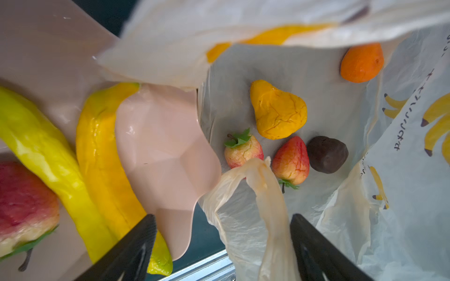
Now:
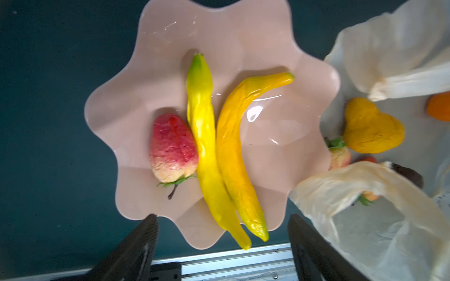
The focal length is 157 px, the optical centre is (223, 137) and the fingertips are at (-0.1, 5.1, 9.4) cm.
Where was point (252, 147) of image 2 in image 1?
[148, 166]
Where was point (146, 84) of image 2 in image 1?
out of view
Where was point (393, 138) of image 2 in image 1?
[293, 119]
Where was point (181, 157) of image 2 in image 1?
[4, 223]
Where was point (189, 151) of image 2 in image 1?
[23, 209]
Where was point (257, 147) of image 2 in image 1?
[153, 165]
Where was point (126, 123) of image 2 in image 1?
out of view
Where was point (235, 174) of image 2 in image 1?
[111, 212]
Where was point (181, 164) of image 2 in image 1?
[5, 232]
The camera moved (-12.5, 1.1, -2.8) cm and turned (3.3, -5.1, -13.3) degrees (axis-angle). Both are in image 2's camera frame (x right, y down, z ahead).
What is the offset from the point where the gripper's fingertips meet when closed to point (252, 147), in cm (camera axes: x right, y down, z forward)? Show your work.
In image 1: (148, 166)
Lens distortion: small
With the camera's turn undone = (148, 166) rotated by (-3.3, 5.1, 13.3) degrees = (158, 158)
Disparity in x = 158 - 252 = -94 px
Pixels from centre = 158 - 223 = -65 px
Depth = (focal length * move right - pixels from centre * move ahead) / disparity = (157 * (-12.5) - (-65) * (-2.8)) / (-94) = (-1962.5 - 182) / (-94) = -2144.5 / (-94) = 22.8 cm
Right of the camera = (x - centre x) * depth / focal length = (252 - 223) * 22.8 / 157 = 4.2 cm
Down from the camera = (y - centre y) * depth / focal length = (147 - 137) * 22.8 / 157 = 1.5 cm
From the fingertips = (right, down, depth) - fingertips = (4.2, 1.5, 22.8) - (-0.1, 5.1, 9.4) = (4.3, -3.6, 13.4) cm
Would closing now pinch that exact spot? no
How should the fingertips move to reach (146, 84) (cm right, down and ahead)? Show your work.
In image 1: out of view, so can't triangulate
Depth by eye ~ 15.6 cm
Right of the camera ~ -7.6 cm
Down from the camera ~ -4.9 cm
From the fingertips = (right, down, depth) - fingertips = (-7.6, -4.9, 15.6) - (-0.1, 5.1, 9.4) = (-7.5, -10.0, 6.2) cm
Would closing now pinch that exact spot? no
